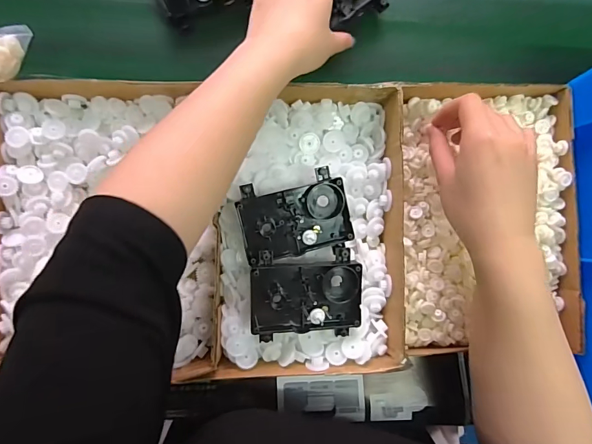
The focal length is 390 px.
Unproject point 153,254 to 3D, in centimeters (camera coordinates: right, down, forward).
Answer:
(-9.0, 2.0, 24.3)

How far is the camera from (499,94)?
36.8 cm

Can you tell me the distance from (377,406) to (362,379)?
2.9 centimetres

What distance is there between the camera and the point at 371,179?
0.386 metres

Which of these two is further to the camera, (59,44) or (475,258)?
(59,44)

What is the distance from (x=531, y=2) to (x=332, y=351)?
44.7cm

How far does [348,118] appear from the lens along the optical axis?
384 millimetres

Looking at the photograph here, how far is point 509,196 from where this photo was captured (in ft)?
0.958

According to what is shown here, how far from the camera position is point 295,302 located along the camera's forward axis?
361 mm

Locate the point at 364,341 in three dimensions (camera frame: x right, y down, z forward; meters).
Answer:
(0.064, 0.112, 0.363)

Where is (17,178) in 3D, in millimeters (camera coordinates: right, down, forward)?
(-254, -40, 347)

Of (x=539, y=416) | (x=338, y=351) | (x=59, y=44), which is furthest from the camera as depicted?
(x=59, y=44)

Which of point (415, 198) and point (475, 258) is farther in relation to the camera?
point (415, 198)

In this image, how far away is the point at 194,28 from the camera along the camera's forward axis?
16.38 inches

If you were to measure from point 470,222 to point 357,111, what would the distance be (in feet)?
0.512

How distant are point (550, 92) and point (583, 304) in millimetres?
201

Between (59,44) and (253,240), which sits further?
(59,44)

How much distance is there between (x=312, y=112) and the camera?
374mm

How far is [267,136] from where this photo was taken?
1.206 feet

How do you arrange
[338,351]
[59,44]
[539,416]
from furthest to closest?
[59,44] > [338,351] > [539,416]

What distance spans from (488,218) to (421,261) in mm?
100

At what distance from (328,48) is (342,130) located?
0.078 m

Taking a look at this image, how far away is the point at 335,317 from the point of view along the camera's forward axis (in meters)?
0.367
